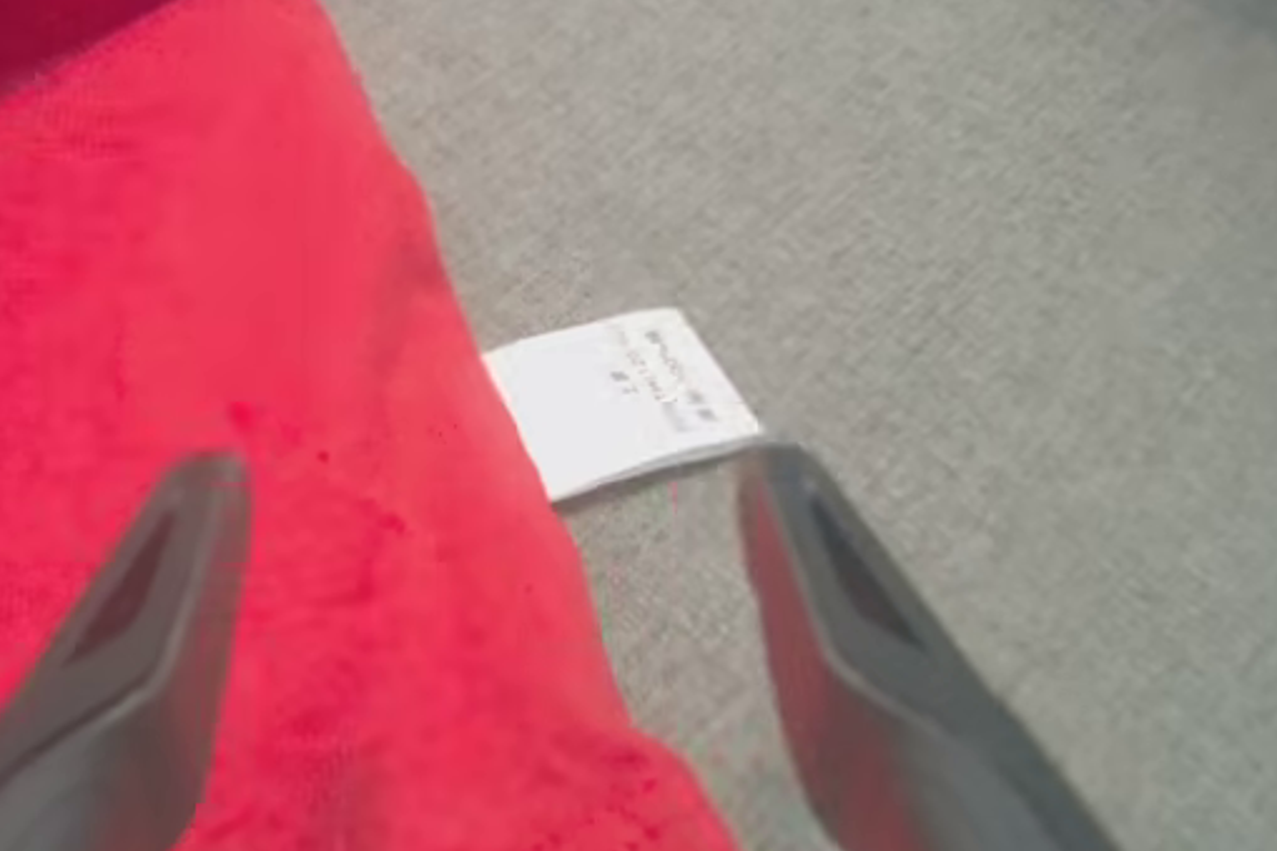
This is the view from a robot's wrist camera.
Measured from the camera, the white label @ (623, 400) is 0.17 m away.
A gripper closing on the white label @ (623, 400) needs an opening of about 0.03 m.
